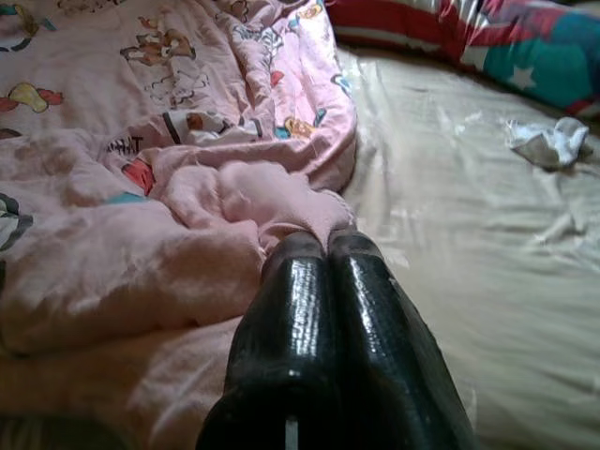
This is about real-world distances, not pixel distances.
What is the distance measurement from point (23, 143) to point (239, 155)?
0.262m

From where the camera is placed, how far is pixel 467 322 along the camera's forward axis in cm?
43.5

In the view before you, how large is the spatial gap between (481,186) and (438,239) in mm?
193

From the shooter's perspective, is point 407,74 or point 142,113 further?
point 407,74

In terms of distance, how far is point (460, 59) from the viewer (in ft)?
3.300

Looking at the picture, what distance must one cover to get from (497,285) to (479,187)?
23.0 cm

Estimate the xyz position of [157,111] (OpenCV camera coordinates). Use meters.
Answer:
(-0.250, -0.197, 0.675)

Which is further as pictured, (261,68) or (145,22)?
(145,22)

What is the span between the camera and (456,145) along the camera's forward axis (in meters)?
0.754

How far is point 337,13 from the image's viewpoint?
107.5 cm

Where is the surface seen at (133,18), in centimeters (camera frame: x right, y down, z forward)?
(-43.6, -54.5, 100.7)

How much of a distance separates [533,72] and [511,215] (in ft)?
1.631

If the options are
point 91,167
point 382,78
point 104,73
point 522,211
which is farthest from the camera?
point 382,78

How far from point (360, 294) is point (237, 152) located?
0.506m

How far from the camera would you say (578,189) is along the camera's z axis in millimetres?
690

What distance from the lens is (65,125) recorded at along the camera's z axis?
612 millimetres

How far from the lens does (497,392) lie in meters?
0.377

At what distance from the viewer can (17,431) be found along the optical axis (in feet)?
0.985

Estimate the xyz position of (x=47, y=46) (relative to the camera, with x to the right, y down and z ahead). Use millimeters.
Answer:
(-518, -364, 782)

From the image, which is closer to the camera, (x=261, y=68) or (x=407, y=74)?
(x=261, y=68)

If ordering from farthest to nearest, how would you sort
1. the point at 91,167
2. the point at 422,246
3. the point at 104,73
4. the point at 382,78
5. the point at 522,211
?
the point at 382,78 → the point at 104,73 → the point at 522,211 → the point at 422,246 → the point at 91,167

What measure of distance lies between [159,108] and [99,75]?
185 mm

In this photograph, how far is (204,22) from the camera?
41.46 inches
